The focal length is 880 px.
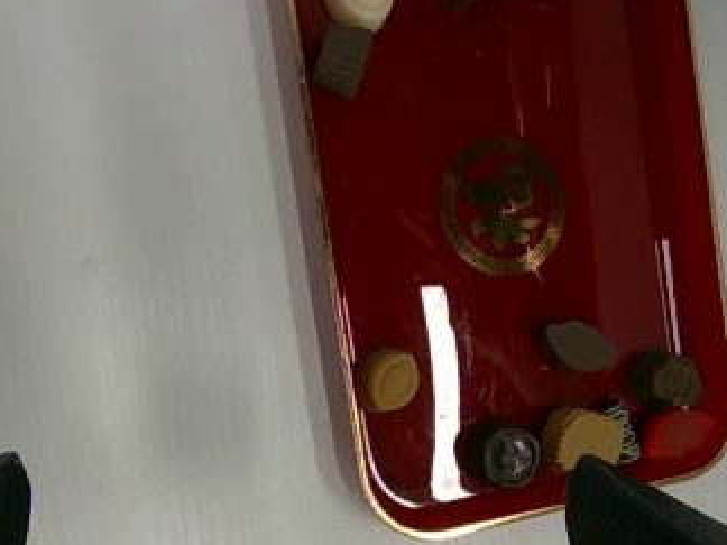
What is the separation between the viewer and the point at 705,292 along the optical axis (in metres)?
0.37

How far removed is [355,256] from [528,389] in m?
0.09

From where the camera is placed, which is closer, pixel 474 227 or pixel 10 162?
pixel 10 162

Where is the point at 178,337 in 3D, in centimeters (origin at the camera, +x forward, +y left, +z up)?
(31.3, 6.7, -2.3)

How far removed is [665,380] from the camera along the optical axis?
14.09 inches

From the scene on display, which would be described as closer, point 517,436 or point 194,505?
point 194,505

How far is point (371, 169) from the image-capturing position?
1.123ft

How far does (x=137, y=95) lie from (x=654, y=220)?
21.5 cm

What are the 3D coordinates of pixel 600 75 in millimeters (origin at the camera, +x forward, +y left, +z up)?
(378, -97, 80)

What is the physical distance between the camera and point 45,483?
29.3 cm

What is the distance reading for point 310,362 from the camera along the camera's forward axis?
1.077 ft

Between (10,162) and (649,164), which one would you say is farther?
(649,164)

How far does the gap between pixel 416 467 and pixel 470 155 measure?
12.4 centimetres

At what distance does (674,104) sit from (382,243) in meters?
0.14

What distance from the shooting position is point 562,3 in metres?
0.38

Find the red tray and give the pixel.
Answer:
(606, 54)

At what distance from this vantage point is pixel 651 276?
1.237 feet

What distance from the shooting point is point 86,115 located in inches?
12.25
